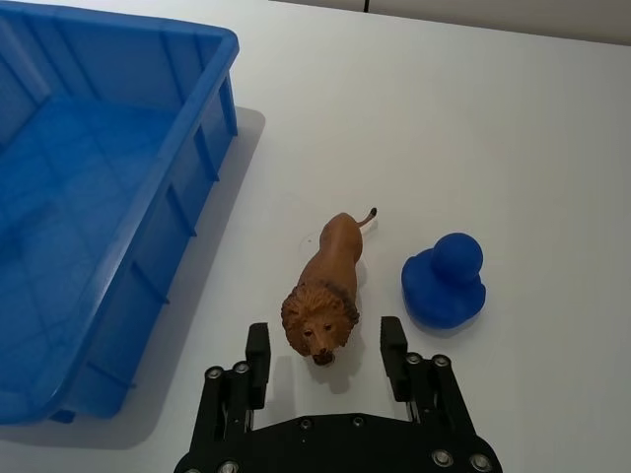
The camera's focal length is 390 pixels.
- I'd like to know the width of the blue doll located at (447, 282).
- approximately 1.6 inches
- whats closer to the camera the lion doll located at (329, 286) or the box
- the lion doll
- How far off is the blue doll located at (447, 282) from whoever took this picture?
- approximately 8.0 inches
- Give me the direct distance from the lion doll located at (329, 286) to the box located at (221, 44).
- approximately 6.7 inches
